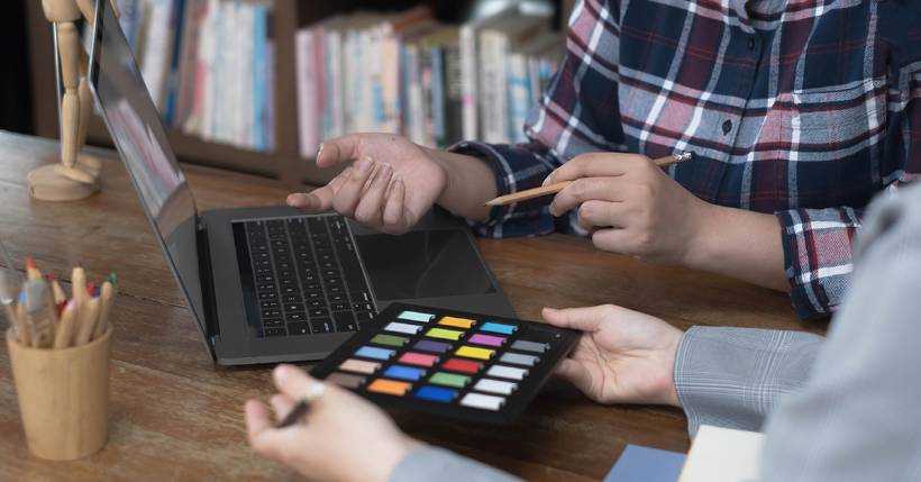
A string stretched from the wooden pencil @ <565, 183> to the color swatch palette @ <449, 362> would measure 0.27 metres.
The actual length of the wooden pencil @ <565, 183> is close to 0.18 metres.
Comparing the laptop keyboard @ <302, 276> and the color swatch palette @ <449, 362>, the more distant object is the laptop keyboard.
Relative to the camera, the wooden pencil @ <565, 183> sits at a depth of 1.49 metres.
